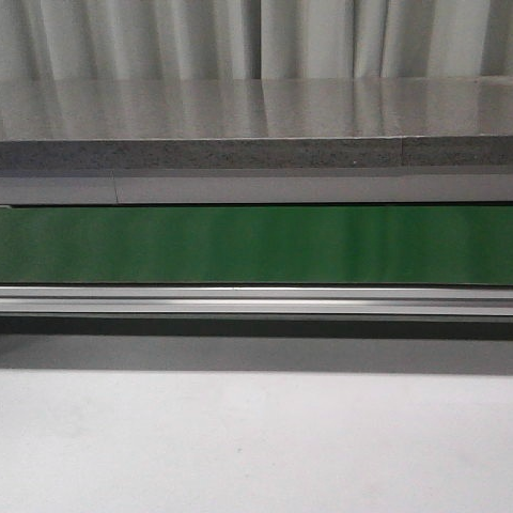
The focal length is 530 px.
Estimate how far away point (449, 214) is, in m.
0.463
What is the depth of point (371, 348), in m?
0.401
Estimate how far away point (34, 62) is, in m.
1.320
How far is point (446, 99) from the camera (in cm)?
125.4
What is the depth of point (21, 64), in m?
1.282
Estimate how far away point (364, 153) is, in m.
0.648
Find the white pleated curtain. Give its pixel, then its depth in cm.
(18, 40), 126.8 cm
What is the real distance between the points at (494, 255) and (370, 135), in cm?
30.0
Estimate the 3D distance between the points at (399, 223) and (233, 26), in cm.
94.1
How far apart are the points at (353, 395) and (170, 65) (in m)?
1.175
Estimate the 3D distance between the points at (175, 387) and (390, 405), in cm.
14.8
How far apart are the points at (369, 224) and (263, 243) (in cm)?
9.4
